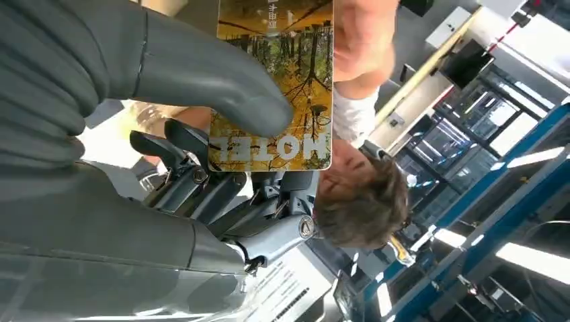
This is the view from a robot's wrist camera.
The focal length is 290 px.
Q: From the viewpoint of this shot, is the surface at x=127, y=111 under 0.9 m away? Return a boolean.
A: true
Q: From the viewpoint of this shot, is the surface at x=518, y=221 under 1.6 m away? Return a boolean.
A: false
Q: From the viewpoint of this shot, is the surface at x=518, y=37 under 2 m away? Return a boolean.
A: false
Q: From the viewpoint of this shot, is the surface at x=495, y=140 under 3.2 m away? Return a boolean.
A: false
